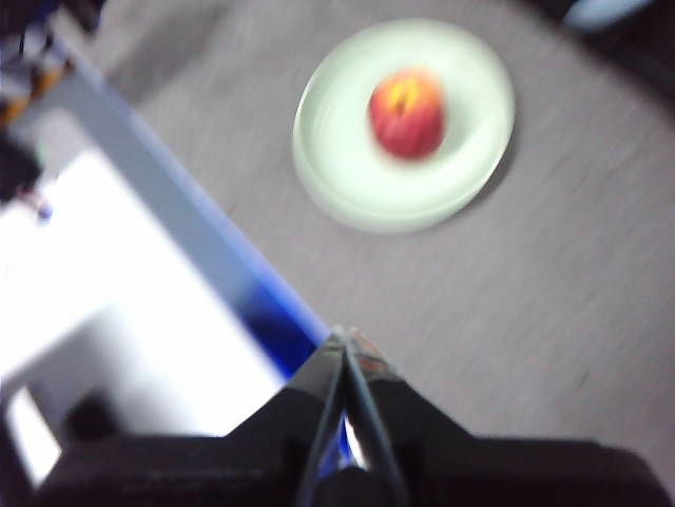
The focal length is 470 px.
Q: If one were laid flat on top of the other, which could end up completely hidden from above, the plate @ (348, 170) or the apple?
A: the apple
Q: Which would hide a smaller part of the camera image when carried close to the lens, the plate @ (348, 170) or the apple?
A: the apple
